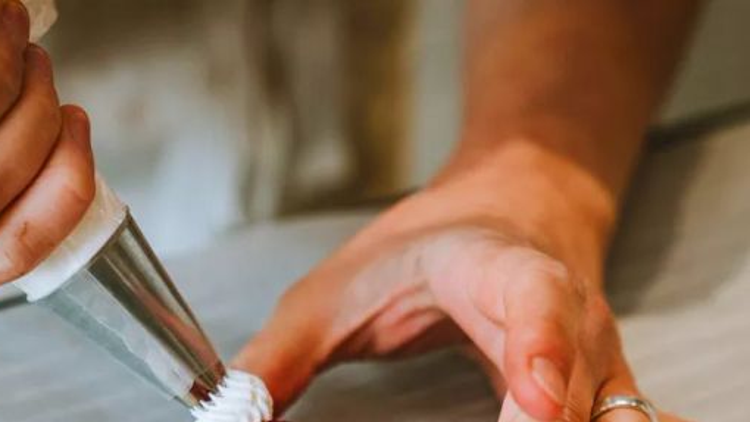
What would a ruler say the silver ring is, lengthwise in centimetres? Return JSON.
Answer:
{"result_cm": 1.8}
